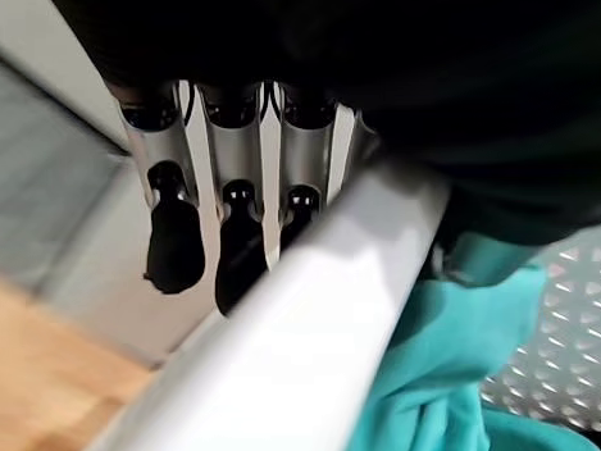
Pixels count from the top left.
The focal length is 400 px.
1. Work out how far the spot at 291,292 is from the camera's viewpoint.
0.06 m
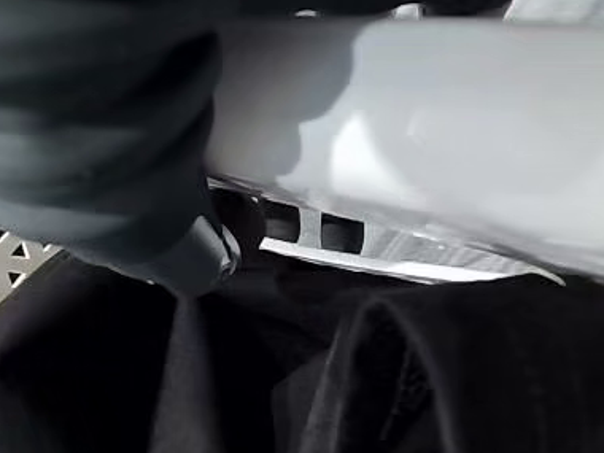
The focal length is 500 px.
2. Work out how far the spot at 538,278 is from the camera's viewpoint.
0.09 m
